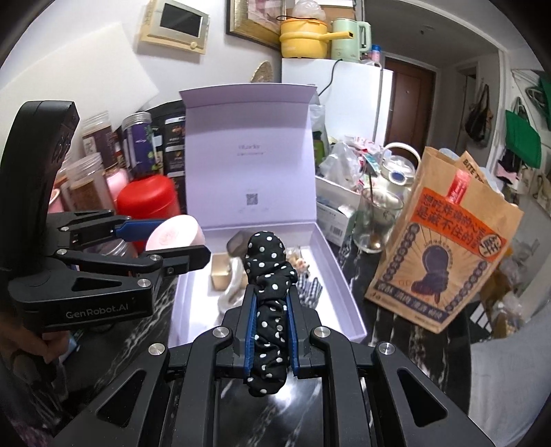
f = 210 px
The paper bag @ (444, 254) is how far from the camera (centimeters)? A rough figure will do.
~19 cm

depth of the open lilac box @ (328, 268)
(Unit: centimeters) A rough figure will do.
~32 cm

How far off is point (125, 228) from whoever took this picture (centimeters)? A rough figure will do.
~14 cm

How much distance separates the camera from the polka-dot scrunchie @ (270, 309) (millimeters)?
~101 mm

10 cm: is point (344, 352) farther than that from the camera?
no

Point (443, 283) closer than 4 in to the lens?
no

